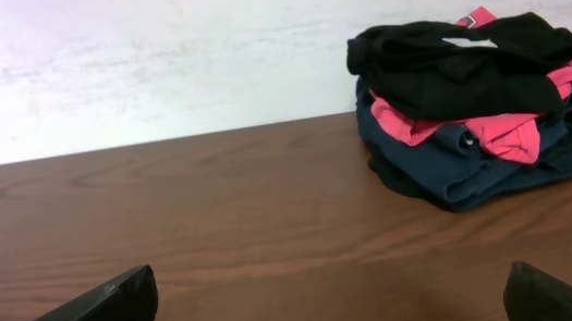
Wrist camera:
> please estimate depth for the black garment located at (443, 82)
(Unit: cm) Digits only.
33.9
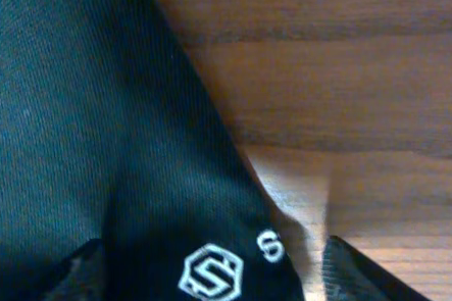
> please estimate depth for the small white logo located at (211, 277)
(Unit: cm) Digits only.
9.6
